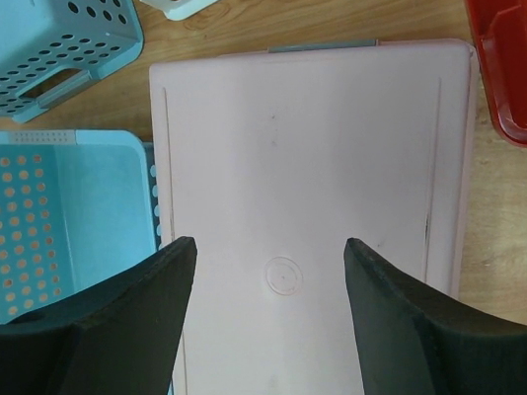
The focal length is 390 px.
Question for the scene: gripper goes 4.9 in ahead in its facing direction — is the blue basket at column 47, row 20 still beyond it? yep
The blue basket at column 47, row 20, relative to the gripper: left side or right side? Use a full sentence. With respect to the fingers, the blue basket at column 47, row 20 is located on the left.
